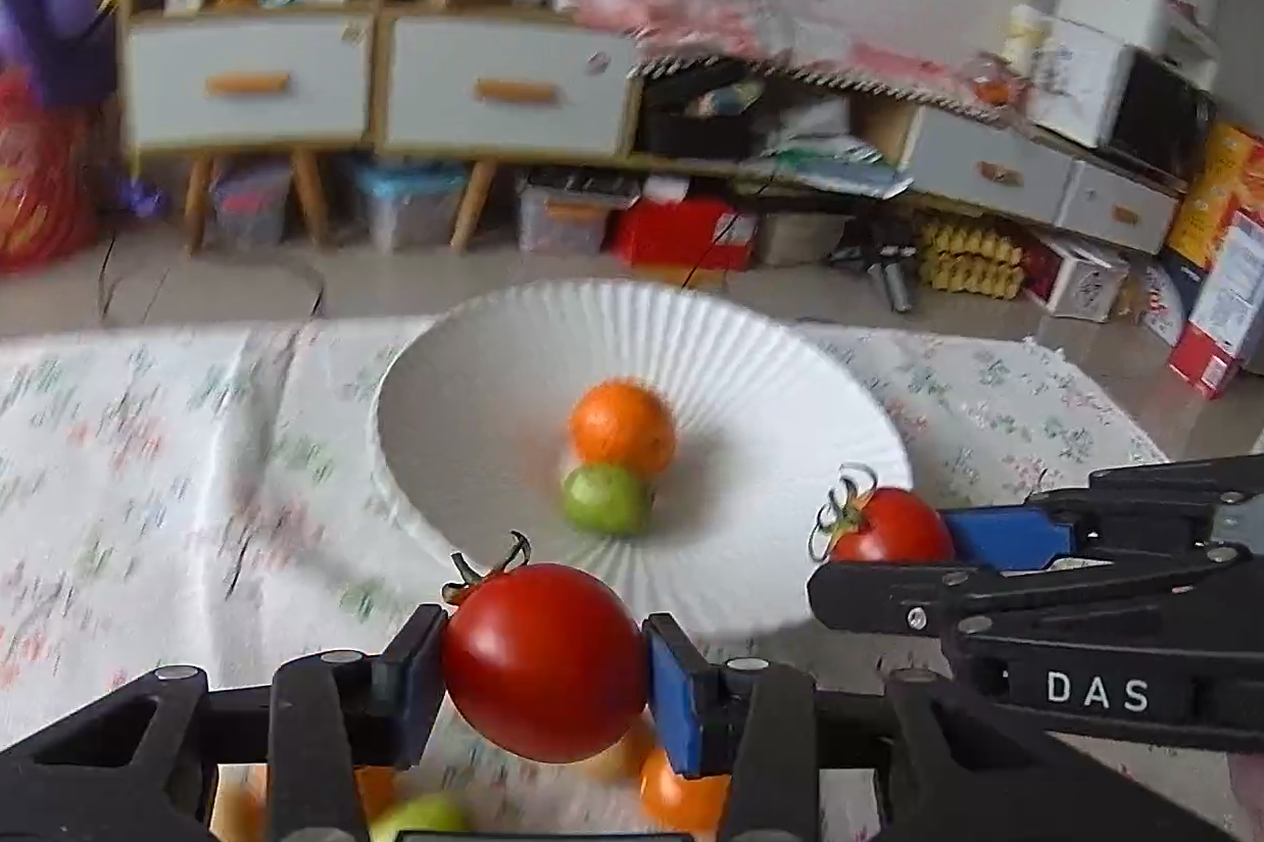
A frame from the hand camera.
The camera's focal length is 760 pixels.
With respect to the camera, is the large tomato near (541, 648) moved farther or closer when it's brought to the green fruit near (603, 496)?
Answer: Farther.
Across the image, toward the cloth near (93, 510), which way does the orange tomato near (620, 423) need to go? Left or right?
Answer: Left.
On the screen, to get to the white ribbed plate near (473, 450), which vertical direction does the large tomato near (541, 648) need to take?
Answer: Up.
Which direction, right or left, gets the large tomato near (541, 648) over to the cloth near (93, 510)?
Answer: Left.
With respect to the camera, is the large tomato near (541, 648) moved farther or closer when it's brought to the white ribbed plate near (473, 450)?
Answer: Farther.
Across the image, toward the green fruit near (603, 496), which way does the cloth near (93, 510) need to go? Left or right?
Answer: Right.
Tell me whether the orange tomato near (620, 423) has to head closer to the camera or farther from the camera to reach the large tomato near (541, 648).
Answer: Closer.
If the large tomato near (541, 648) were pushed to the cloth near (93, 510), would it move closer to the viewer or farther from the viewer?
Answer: Farther.
